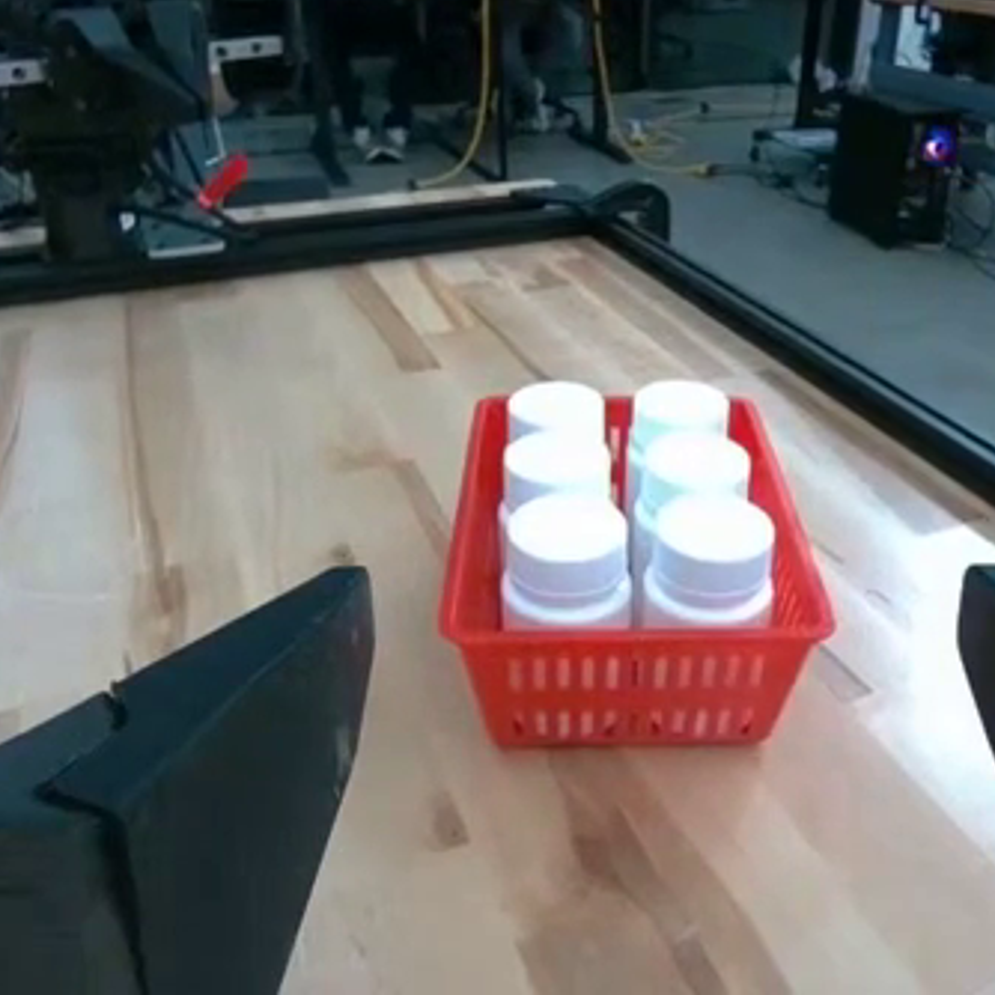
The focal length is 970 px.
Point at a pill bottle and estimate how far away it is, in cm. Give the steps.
Position in the image: (555, 460)
Edge pixels: (505, 483), (608, 454)
Size in pixels = sqrt((608 - 505)^2 + (483 - 454)^2) = 107 px
Actual size: about 3.6 cm
Depth = focal length * actual size / size in pixels = 970 * 3.6 / 107 = 32.6 cm
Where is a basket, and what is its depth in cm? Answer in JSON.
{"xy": [576, 686], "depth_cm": 29.1}
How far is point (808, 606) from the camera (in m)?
0.288
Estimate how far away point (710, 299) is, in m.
0.643
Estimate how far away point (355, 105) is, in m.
4.314
